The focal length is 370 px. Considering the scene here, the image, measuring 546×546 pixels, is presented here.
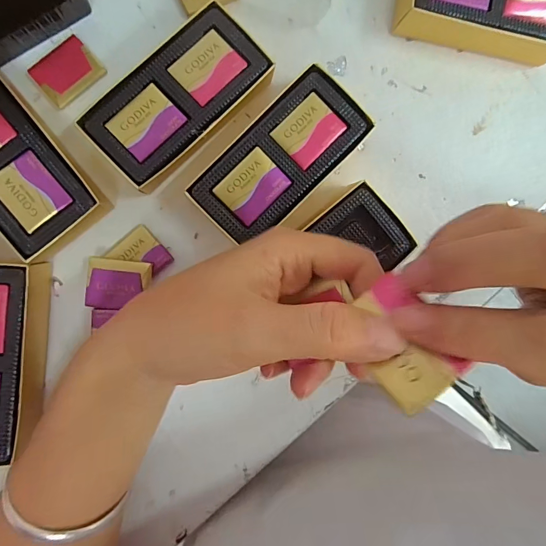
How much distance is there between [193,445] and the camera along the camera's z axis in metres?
0.27

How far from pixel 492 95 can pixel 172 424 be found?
0.33 metres

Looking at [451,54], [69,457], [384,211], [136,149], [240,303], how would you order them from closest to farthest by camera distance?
[240,303] < [69,457] < [136,149] < [384,211] < [451,54]

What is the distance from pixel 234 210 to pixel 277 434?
155 mm

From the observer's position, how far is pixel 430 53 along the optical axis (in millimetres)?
252

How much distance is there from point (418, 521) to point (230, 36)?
0.931 ft

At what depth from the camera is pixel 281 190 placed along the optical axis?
221mm

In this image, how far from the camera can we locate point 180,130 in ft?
0.69

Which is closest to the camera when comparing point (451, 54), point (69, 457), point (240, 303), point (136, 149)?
point (240, 303)

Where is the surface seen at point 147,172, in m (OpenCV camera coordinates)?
(-0.075, -0.061, 0.210)

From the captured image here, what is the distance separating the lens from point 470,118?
0.26 meters

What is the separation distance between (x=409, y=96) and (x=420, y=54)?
3.2 centimetres

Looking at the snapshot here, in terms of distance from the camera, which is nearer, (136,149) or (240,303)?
(240,303)

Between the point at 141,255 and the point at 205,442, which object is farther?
the point at 205,442

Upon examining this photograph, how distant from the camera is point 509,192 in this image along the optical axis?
27.1cm

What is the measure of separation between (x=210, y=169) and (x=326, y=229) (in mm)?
80

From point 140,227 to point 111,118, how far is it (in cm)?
7.1

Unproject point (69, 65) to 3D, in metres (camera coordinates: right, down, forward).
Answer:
(-0.135, -0.137, 0.219)

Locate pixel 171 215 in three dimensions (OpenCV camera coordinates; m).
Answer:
(-0.070, -0.041, 0.245)

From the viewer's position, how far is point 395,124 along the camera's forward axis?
256 millimetres

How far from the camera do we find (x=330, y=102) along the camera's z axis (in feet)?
0.72

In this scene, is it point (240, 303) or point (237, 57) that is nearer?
point (240, 303)

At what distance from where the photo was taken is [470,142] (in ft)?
0.87
